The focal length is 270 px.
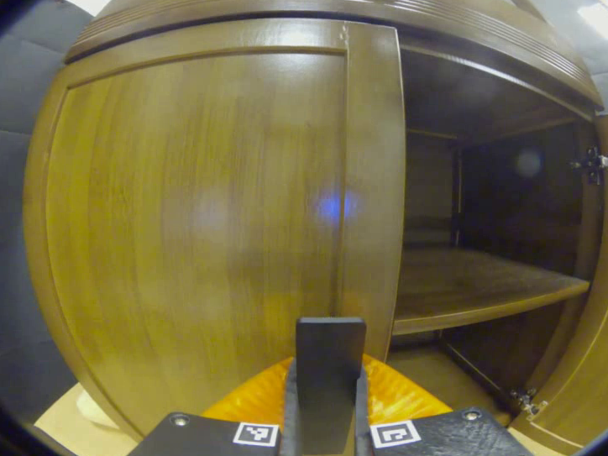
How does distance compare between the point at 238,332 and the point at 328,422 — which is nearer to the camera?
the point at 328,422

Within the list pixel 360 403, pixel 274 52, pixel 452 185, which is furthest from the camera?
pixel 452 185

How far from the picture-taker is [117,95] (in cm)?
12.8

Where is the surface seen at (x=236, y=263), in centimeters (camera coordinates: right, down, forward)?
(-3.8, 2.2, 14.5)

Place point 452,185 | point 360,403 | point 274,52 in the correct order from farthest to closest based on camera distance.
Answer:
point 452,185, point 274,52, point 360,403

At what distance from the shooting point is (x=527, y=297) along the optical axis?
0.552 ft

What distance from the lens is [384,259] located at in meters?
0.141

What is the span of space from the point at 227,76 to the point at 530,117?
364 millimetres

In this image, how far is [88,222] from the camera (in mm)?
137

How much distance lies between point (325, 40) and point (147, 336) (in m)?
0.252

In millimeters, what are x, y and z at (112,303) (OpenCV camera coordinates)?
(-135, 60, 146)

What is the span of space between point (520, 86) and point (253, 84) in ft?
0.829

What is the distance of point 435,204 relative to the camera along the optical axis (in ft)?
1.869

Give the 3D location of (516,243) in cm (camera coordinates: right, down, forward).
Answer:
(34.9, 3.2, 34.2)

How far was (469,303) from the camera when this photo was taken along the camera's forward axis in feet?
0.574

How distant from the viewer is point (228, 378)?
0.156 meters

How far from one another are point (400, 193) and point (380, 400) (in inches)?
4.57

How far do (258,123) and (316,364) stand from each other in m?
0.143

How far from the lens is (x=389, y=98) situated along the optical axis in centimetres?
13.3

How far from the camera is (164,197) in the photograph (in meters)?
0.139

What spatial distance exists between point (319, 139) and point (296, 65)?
2.25 inches

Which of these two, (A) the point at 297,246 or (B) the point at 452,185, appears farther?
(B) the point at 452,185

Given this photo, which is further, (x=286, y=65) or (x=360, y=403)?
(x=286, y=65)
